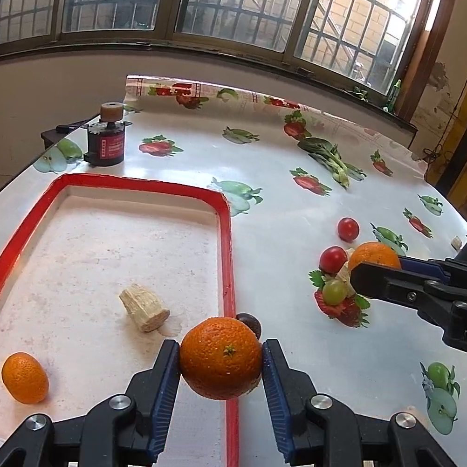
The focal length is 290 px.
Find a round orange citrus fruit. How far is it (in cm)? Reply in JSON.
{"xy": [219, 353], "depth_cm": 10.8}
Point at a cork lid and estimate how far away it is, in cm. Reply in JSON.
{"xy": [111, 112], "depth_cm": 32.8}
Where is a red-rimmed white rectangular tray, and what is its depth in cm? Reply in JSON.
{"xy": [95, 234], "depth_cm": 27.9}
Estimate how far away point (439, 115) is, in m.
1.04
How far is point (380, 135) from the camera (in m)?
0.63
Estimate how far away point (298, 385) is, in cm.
8.9
